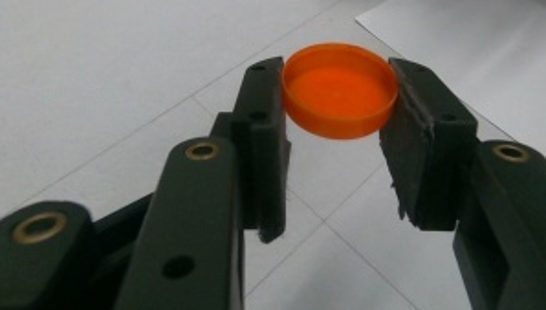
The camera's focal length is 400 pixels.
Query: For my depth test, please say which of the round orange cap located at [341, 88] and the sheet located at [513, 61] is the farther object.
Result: The sheet is farther.
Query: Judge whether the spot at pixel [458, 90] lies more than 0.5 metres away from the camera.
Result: nope
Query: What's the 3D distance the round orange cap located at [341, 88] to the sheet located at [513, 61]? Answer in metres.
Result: I get 0.159 metres.
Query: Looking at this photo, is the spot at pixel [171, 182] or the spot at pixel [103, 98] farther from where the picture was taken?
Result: The spot at pixel [103, 98] lies farther out.
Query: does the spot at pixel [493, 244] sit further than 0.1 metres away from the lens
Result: nope
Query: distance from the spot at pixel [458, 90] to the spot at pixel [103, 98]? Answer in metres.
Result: ~0.181 metres
